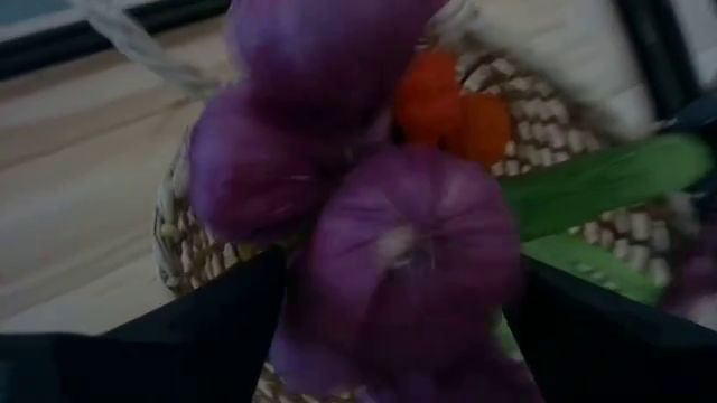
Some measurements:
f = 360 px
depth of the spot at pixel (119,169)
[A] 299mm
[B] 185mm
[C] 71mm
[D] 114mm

A

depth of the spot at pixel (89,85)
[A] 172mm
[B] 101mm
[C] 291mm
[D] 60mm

C

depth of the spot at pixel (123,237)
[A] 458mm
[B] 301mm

B

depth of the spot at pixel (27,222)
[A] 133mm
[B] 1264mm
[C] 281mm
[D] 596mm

C

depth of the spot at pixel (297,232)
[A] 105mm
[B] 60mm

A

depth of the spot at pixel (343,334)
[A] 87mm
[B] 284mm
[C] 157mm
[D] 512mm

A

